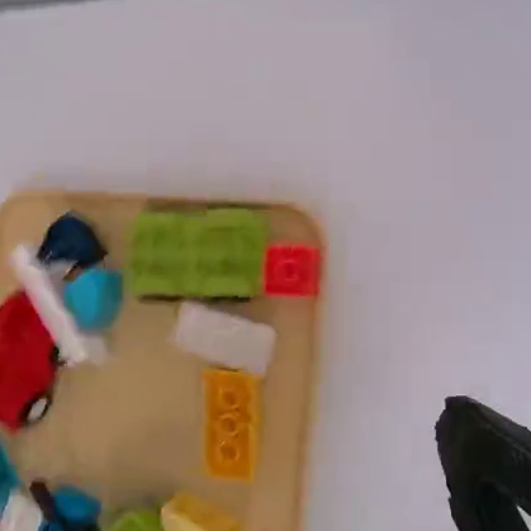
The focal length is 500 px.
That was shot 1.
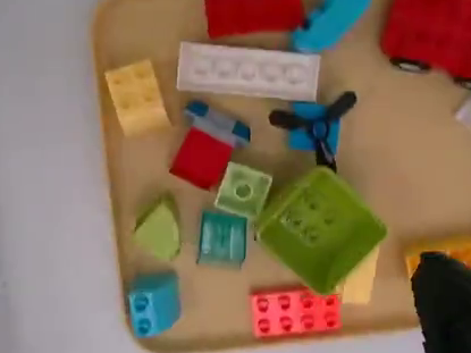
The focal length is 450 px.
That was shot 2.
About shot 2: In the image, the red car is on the right.
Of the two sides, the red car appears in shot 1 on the left.
